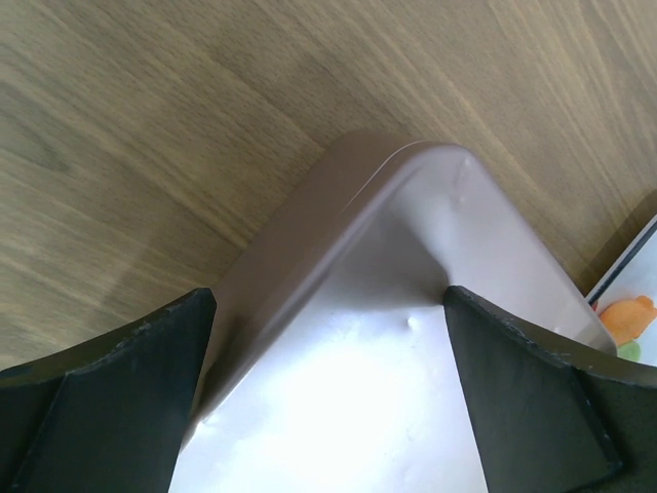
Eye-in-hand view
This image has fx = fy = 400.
- the spot at [195, 393] depth value: 13.1 cm.
- the spot at [11, 222] depth value: 14.7 cm.
- the spot at [343, 251] depth value: 12.6 cm.
- the spot at [399, 437] depth value: 16.6 cm.
- the spot at [88, 375] depth value: 7.6 cm.
- the spot at [611, 256] depth value: 28.3 cm.
- depth reading for the spot at [242, 186]: 17.4 cm.
- real distance the spot at [11, 222] to the spot at [399, 437]: 17.3 cm.
